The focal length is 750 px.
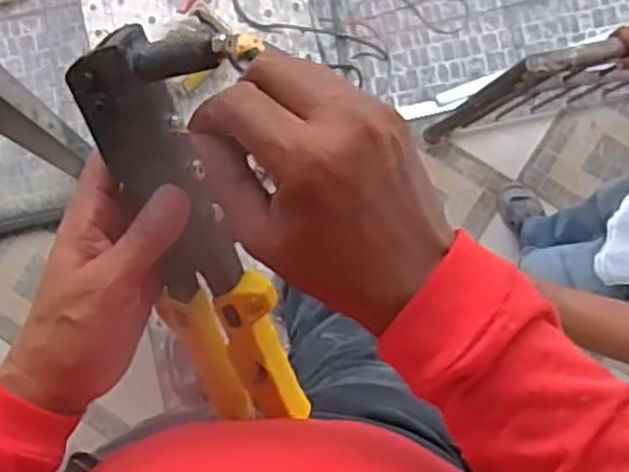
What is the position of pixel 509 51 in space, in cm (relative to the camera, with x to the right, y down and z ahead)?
(59.8, -58.5, 248.6)

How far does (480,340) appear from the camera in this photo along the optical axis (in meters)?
0.32

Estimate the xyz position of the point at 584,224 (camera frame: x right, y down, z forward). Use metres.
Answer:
(0.650, -0.033, 1.998)

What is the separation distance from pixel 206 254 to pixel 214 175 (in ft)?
0.21

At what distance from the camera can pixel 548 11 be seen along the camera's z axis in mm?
2538

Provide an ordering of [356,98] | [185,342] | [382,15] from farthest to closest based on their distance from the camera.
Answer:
[382,15] → [185,342] → [356,98]

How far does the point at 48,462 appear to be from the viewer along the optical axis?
1.205ft

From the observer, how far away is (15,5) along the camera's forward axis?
7.428 feet

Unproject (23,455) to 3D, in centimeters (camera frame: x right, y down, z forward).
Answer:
(-13.8, 10.4, 34.4)

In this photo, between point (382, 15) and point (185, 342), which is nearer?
point (185, 342)

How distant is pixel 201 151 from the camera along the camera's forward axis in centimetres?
34.1

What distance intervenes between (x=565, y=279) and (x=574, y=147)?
90.2 centimetres

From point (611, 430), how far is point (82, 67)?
27.0cm

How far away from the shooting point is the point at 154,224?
35.7cm

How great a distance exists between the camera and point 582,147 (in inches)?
96.94

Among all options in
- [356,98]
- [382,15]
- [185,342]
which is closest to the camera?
[356,98]

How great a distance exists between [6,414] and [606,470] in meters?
0.26

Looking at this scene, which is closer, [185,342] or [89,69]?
[89,69]

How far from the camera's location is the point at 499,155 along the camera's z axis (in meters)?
2.42

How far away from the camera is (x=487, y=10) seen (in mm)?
2485

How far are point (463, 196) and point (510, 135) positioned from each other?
0.747ft

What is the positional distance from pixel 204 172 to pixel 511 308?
14.3 cm
